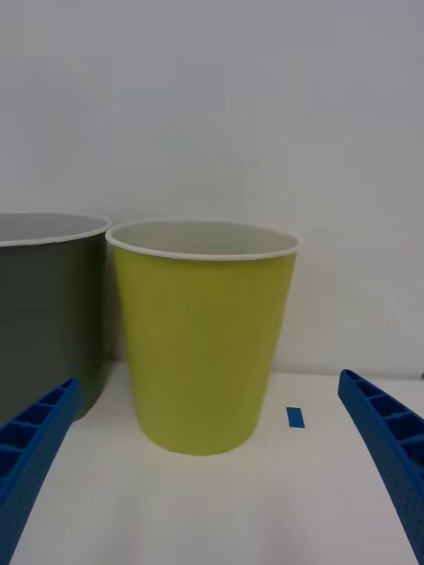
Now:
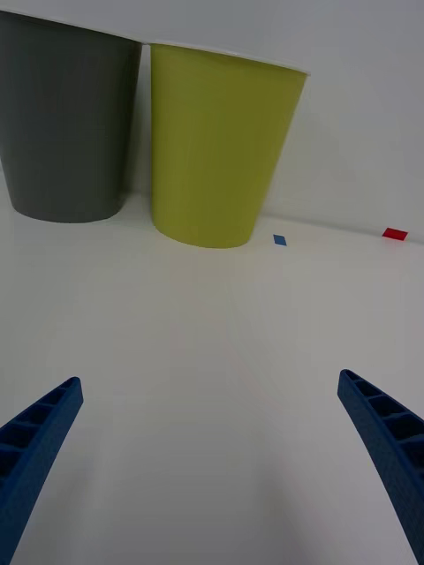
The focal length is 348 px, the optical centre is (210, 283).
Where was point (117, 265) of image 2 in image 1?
[76, 527]
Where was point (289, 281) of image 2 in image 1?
[314, 511]
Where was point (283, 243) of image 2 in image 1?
[300, 422]
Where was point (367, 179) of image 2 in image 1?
[390, 321]
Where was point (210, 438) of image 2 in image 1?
out of view
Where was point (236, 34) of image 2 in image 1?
[213, 197]
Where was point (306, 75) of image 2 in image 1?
[295, 254]
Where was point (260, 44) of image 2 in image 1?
[241, 203]
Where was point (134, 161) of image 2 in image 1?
[116, 331]
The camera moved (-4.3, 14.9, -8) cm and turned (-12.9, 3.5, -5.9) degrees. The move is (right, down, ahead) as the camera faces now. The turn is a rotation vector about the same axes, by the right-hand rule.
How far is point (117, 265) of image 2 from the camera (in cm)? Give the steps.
Match in image 1: (76, 527)
Lens distortion: too large to triangulate
Estimated depth: about 40.8 cm
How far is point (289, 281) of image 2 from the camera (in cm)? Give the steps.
Match in image 1: (314, 511)
Lens distortion: too large to triangulate
Estimated depth: about 45.1 cm
